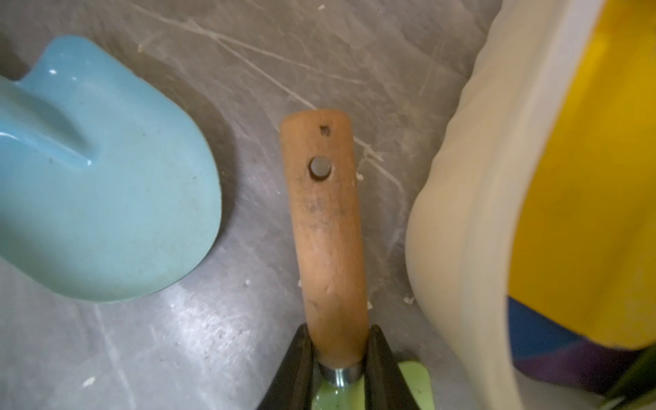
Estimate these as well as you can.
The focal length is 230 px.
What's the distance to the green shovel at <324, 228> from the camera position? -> 69 mm
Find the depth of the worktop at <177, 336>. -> 94 mm
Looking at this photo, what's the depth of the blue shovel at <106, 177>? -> 89 mm
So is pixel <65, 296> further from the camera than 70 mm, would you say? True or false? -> True
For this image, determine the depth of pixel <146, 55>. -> 95 mm
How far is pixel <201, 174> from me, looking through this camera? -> 89 mm
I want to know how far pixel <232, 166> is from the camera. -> 97 mm
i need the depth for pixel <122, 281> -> 89 mm
